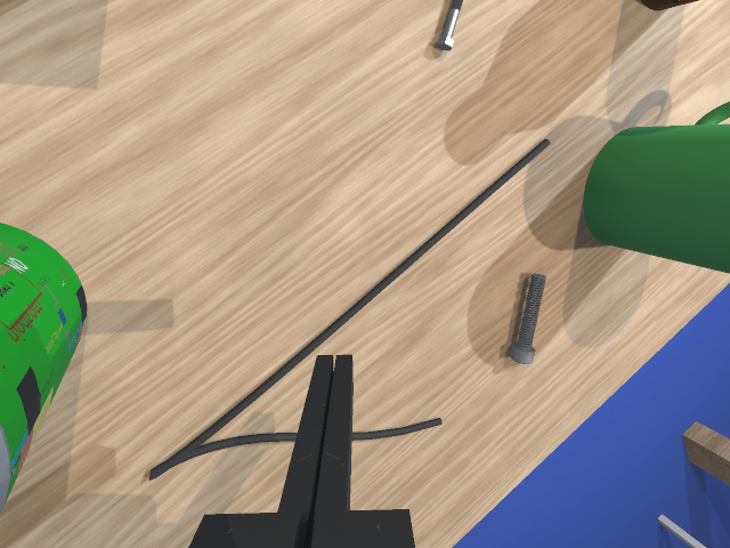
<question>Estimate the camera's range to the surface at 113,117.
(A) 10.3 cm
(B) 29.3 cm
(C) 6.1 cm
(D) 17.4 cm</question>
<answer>(D) 17.4 cm</answer>
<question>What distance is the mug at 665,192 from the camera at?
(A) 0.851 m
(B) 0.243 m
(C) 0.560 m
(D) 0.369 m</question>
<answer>(B) 0.243 m</answer>
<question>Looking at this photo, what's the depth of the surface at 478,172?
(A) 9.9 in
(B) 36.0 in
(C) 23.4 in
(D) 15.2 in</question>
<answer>(A) 9.9 in</answer>
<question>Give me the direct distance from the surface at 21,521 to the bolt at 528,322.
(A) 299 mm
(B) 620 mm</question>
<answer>(A) 299 mm</answer>
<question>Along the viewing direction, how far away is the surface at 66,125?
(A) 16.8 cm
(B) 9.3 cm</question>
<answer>(A) 16.8 cm</answer>
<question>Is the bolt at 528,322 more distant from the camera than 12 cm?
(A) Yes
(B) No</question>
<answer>(A) Yes</answer>
